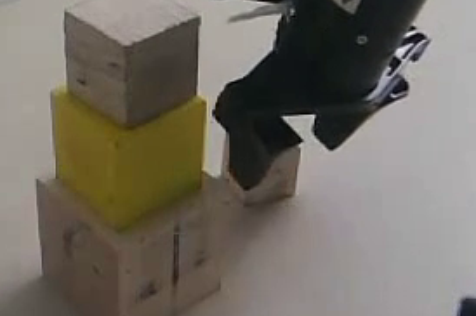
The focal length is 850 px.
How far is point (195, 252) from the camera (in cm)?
48.5
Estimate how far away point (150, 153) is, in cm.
43.7
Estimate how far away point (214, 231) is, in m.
0.49
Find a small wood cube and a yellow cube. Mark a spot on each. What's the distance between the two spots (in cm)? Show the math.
Small wood cube: pixel (129, 39), depth ≈ 40.4 cm
Yellow cube: pixel (129, 172), depth ≈ 43.4 cm
Gap in the image plane ≈ 6.5 cm
Depth gap = 43.4 - 40.4 = 3.0 cm
Distance = √(gap in the image plane² + depth gap²) = √(6.5² + 3.0²) = 7.2 cm
